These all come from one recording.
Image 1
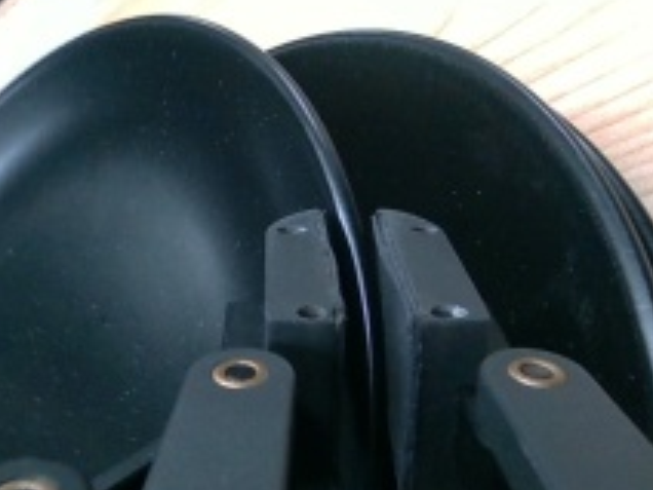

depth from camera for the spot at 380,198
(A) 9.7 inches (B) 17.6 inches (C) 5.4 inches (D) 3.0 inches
C
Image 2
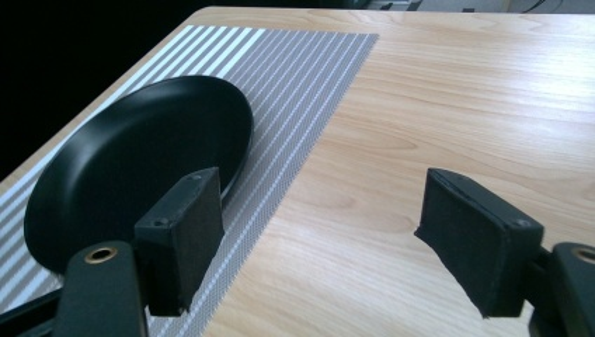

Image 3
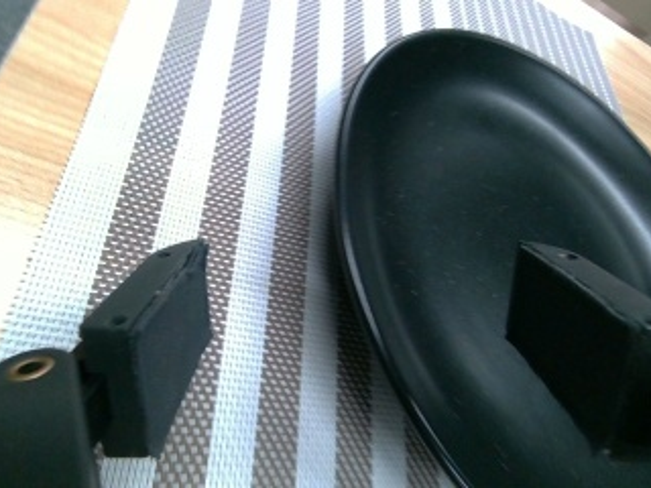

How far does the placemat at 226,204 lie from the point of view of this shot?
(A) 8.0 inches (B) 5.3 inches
B
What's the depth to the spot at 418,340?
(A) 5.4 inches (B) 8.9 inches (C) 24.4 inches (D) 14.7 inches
A
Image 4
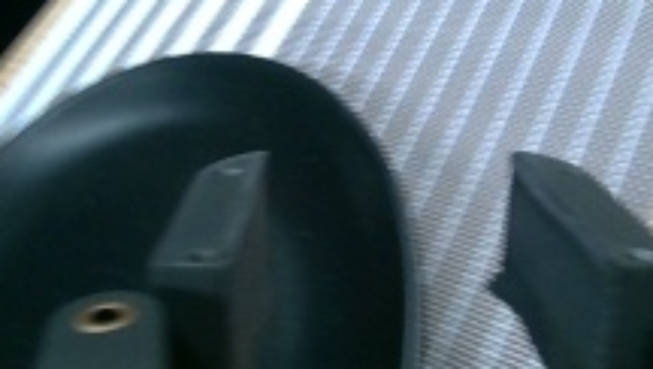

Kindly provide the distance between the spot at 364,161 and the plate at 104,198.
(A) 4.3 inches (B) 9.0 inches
A
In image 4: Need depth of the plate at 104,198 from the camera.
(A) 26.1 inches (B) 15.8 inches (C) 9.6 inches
C
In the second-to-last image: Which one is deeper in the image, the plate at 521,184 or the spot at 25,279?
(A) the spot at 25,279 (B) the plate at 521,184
B
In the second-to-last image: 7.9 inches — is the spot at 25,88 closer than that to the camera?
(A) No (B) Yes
B
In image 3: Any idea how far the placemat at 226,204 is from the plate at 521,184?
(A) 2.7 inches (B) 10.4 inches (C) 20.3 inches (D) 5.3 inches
D
